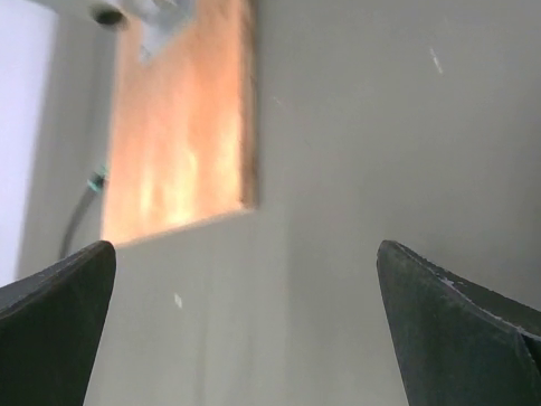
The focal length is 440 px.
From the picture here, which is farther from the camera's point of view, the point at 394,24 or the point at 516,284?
the point at 394,24

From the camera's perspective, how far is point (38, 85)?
2.793ft

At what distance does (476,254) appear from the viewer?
177mm

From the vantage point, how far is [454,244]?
185 millimetres

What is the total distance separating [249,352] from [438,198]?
147 millimetres

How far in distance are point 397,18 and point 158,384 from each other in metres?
0.305

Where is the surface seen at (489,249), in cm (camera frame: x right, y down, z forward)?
(8.6, 1.8, 17.4)

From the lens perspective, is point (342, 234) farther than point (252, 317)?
No

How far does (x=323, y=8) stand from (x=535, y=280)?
0.189 metres

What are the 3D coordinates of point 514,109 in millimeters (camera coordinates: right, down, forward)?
(96, -37, 174)

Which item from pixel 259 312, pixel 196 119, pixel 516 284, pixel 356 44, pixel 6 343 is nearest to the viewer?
pixel 6 343

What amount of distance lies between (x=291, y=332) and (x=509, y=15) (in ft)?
0.607

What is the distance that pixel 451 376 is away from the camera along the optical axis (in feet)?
0.319

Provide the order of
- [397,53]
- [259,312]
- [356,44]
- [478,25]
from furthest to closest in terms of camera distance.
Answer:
[259,312] → [356,44] → [397,53] → [478,25]

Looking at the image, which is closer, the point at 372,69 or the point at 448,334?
the point at 448,334

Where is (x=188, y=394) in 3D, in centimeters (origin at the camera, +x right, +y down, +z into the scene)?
(-5.8, 13.5, 30.9)

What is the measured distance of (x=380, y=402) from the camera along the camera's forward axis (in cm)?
19.9

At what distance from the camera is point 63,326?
107 mm

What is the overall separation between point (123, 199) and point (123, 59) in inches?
6.47

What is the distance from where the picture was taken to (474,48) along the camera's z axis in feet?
0.621

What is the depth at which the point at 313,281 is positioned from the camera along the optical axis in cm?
23.9

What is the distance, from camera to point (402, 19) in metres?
0.219

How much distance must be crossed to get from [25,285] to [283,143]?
0.632ft
